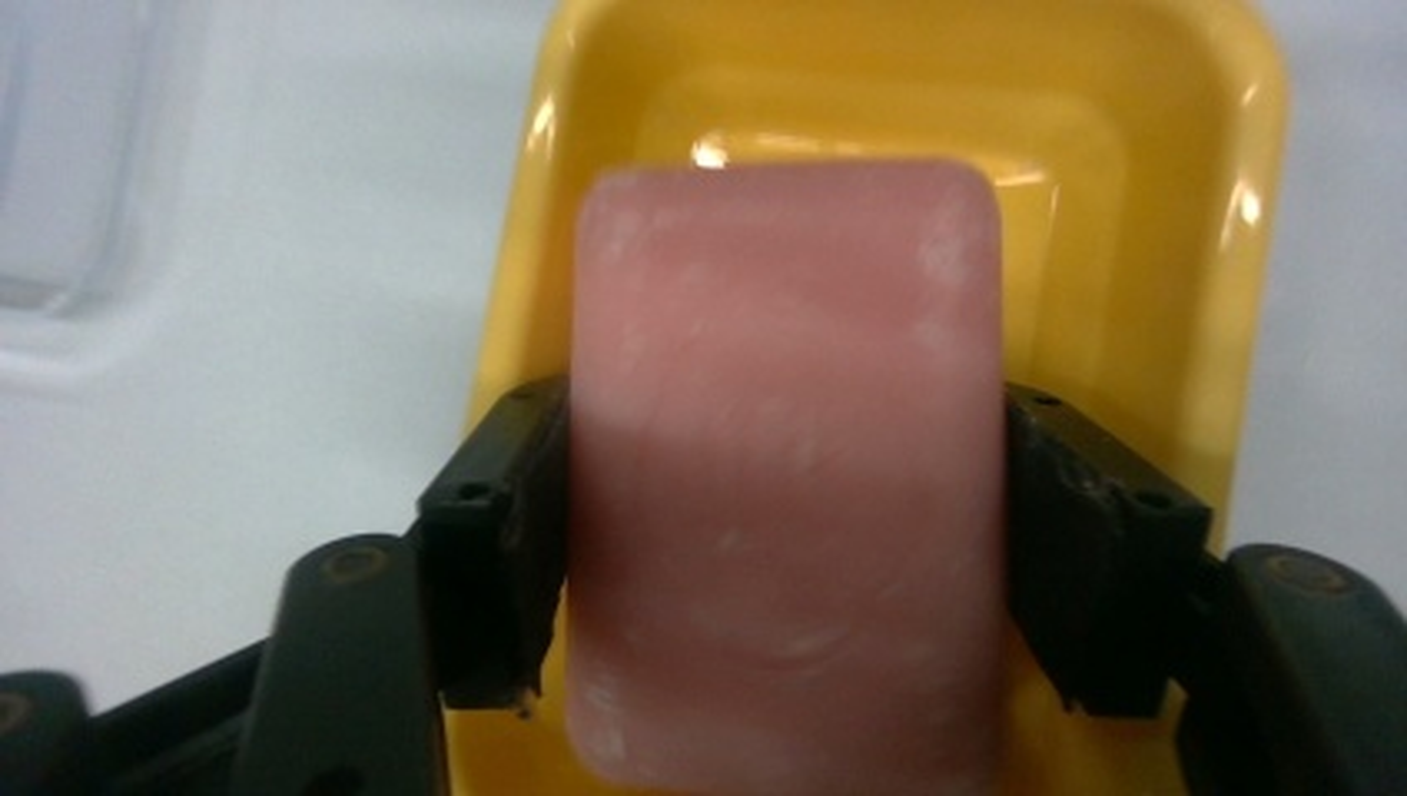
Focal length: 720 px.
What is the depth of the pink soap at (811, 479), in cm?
7.6
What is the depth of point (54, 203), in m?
0.15
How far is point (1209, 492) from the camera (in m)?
0.08
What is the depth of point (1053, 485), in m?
0.07
